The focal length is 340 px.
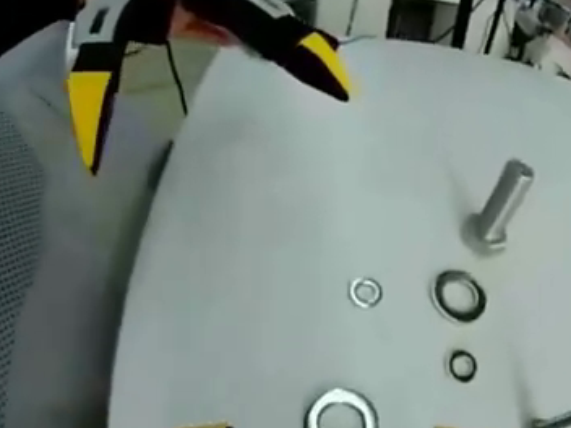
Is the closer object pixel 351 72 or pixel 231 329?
pixel 231 329

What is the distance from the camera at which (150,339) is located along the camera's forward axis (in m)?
0.17

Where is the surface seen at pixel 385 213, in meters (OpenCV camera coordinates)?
(0.067, -0.002, 0.226)

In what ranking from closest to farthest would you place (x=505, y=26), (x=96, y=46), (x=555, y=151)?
(x=96, y=46)
(x=555, y=151)
(x=505, y=26)

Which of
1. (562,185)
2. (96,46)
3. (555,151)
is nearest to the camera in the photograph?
(96,46)

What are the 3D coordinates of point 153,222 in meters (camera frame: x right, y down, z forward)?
(-0.094, 0.003, 0.234)

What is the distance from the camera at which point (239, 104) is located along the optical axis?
1.120 feet

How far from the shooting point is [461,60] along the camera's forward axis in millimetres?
450

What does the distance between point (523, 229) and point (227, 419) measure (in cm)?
23.5

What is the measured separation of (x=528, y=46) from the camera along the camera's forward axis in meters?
1.60

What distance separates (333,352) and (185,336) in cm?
8.0

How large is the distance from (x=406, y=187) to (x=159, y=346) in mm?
197

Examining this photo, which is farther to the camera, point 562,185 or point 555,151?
point 555,151

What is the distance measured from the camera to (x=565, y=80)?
1.566 ft

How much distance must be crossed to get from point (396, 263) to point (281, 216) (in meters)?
0.08

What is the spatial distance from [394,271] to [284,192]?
96 millimetres

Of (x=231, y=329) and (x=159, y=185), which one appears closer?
(x=231, y=329)

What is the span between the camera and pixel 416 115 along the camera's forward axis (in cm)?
31.8

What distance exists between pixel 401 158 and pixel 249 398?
0.21 meters

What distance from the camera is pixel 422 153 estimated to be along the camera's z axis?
0.898 ft

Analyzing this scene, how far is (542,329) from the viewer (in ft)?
0.52

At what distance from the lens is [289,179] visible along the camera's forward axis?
254mm

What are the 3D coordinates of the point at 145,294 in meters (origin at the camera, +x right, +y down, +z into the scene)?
(-0.086, 0.045, 0.193)
